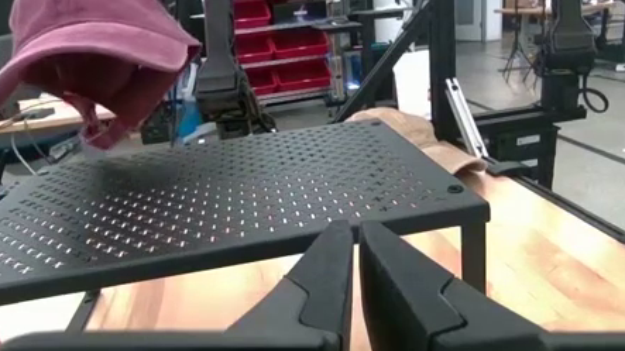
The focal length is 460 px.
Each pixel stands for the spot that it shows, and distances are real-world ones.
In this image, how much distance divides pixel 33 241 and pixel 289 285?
0.830 ft

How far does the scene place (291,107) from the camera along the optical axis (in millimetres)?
4783

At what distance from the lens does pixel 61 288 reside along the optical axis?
9.17 inches

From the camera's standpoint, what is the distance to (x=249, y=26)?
4376mm

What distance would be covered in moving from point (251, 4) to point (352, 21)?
104.6 centimetres

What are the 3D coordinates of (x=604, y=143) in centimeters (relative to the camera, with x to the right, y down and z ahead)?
(199.1, -22.2, 307.1)

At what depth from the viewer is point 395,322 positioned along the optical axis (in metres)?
0.077

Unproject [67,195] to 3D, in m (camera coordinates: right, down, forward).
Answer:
(-0.179, 0.014, 0.333)

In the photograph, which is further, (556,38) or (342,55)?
(342,55)

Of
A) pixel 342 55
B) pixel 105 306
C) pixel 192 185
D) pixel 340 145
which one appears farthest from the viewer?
pixel 342 55

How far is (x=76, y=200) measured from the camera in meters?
0.322

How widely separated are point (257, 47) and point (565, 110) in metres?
3.953

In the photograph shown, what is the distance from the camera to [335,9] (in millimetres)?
4447

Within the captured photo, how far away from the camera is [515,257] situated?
44.3cm

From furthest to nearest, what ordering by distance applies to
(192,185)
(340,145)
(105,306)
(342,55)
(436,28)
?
(342,55)
(436,28)
(105,306)
(340,145)
(192,185)

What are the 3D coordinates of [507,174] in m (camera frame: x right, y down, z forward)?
(0.272, -0.002, 0.634)

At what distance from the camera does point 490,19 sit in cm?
477.7

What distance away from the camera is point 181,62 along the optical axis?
0.362 metres

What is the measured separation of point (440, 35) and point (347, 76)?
12.425ft

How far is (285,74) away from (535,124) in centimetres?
397.2

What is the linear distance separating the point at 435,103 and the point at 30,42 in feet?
2.070

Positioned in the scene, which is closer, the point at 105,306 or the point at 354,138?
the point at 354,138

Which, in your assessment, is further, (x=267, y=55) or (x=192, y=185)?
(x=267, y=55)
